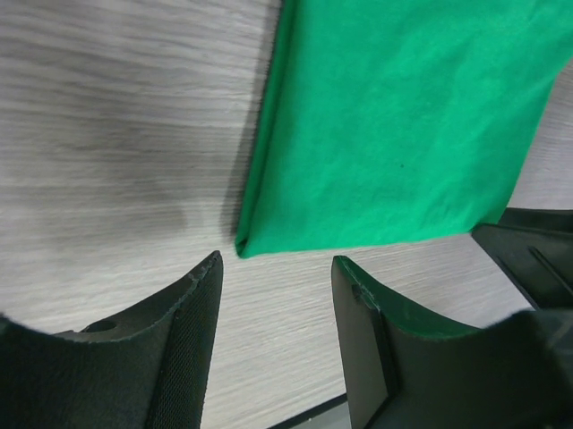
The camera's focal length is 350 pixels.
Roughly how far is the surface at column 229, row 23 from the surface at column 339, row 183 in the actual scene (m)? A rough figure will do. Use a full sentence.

The distance from the surface at column 229, row 23 to the surface at column 339, row 183 is 0.09 m.

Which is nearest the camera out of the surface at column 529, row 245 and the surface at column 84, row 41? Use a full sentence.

Between the surface at column 529, row 245 and the surface at column 84, row 41, the one that comes first in depth is the surface at column 84, row 41.

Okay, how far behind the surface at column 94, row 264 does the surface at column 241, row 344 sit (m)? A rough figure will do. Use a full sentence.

The depth of the surface at column 241, row 344 minus the depth of the surface at column 94, row 264 comes out to 0.08 m.

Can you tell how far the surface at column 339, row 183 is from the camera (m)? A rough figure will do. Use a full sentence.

The scene depth at the surface at column 339, row 183 is 0.18 m.

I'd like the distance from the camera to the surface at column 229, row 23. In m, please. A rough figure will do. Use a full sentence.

As far as I can tell, the surface at column 229, row 23 is 0.13 m from the camera.

